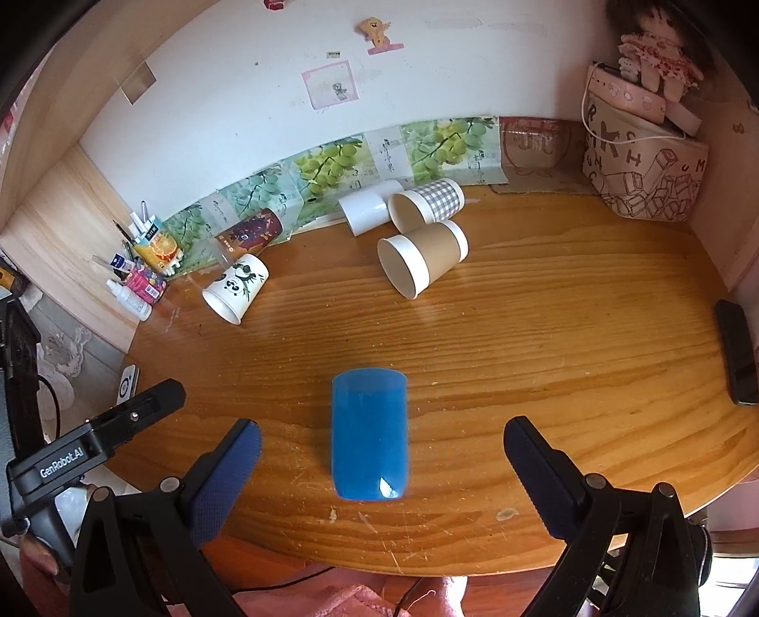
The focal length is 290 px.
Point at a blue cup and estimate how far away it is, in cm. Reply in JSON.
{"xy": [370, 418], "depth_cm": 21.9}
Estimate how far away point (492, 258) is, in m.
0.33
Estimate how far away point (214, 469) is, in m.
0.07
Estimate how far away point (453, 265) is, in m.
0.32
